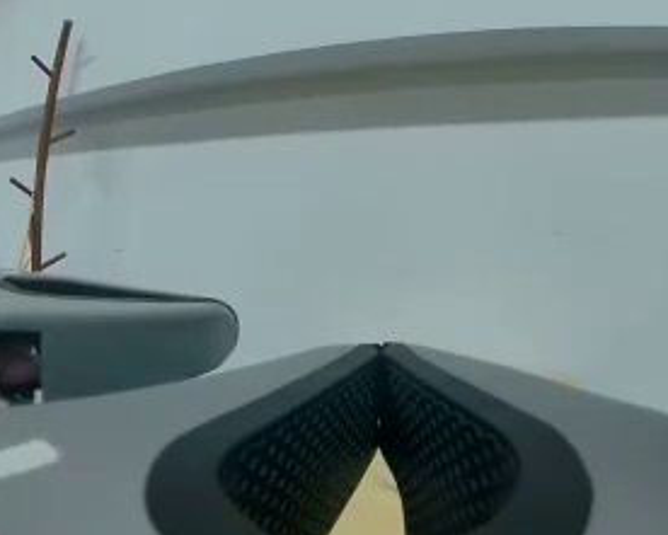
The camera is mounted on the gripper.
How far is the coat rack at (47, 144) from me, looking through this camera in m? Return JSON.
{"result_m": 0.973}

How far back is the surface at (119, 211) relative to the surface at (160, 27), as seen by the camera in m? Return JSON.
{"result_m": 0.285}

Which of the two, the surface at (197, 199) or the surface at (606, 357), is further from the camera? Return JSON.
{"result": "surface at (197, 199)"}

